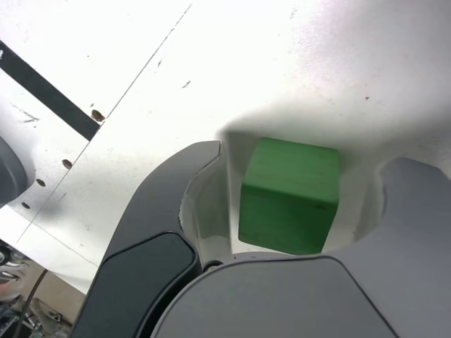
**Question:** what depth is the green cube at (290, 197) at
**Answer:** It's roughly 0.110 metres from the lens.

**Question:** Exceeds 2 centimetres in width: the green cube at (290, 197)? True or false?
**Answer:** True.

